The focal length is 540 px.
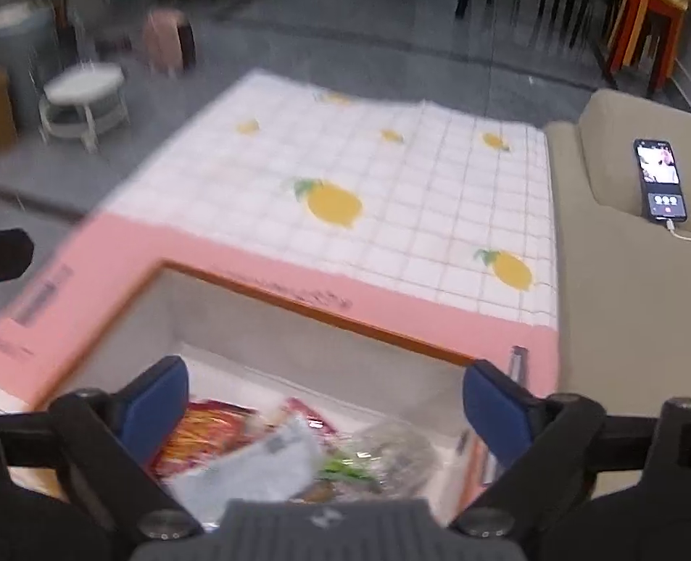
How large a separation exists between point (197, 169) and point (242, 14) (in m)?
2.227

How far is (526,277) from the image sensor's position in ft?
2.109

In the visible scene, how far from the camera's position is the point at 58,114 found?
60.78 inches

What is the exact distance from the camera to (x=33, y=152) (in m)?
1.488

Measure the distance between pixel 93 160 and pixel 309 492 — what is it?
1.385 metres

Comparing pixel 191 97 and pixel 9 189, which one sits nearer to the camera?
pixel 9 189

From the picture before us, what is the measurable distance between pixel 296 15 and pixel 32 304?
2505 millimetres

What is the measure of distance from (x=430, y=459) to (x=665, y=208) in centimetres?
59.3

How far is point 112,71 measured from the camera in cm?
151.8

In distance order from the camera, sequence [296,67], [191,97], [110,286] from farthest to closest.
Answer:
[296,67], [191,97], [110,286]

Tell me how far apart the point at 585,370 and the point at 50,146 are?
1.623 metres

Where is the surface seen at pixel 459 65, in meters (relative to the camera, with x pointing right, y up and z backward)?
(0.519, 0.958, -2.276)

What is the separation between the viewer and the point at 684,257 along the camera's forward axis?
69.3 centimetres

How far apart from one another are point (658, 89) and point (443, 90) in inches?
46.48

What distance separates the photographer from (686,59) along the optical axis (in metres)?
2.092

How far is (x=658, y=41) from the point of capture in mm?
2092

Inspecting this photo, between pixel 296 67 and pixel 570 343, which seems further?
pixel 296 67

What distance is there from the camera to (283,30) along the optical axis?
95.35 inches

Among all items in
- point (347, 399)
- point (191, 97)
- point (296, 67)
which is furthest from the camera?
point (296, 67)

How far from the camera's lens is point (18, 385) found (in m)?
0.465

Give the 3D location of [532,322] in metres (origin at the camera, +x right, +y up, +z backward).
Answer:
(0.210, -0.050, -0.588)

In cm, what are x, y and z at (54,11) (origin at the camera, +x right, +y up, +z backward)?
(-96.8, 87.8, -145.2)

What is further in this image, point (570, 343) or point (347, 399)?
point (570, 343)
